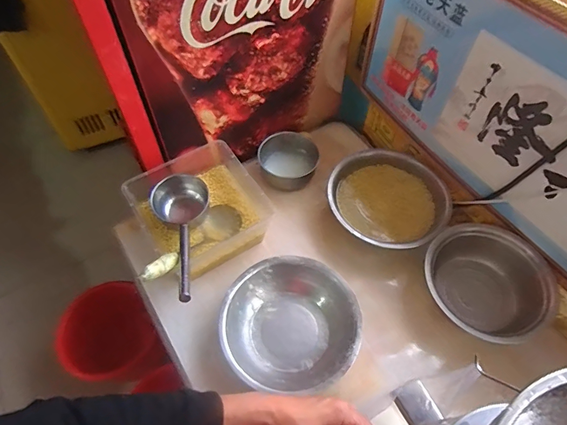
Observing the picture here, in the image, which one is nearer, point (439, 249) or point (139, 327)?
point (439, 249)

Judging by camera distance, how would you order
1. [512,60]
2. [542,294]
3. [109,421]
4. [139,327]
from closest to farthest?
1. [109,421]
2. [512,60]
3. [542,294]
4. [139,327]

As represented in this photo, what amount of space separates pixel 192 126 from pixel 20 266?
1089mm

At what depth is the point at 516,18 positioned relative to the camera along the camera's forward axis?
77.7cm

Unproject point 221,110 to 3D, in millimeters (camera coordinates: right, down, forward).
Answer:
(-169, -278, 1086)

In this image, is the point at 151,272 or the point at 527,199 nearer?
the point at 151,272

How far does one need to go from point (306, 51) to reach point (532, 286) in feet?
2.66

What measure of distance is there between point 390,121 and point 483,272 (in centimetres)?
54.2

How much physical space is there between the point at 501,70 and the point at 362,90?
532 mm

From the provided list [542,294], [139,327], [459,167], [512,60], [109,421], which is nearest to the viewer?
[109,421]

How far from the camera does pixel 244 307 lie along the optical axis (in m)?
0.97

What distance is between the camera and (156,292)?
3.171 ft

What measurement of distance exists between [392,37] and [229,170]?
577 mm

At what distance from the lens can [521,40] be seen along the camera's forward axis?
2.552ft

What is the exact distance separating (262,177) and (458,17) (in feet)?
2.10

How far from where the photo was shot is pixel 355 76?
4.329 feet

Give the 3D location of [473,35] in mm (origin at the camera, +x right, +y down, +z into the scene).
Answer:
(413, -385, 868)

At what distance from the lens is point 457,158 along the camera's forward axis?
3.492 feet

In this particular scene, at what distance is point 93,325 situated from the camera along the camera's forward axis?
1.20 metres

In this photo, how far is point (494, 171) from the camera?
965mm

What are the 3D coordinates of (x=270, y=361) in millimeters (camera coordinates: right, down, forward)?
(-32, 348, 929)

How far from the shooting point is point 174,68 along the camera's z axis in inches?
36.36

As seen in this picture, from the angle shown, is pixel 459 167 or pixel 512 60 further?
pixel 459 167
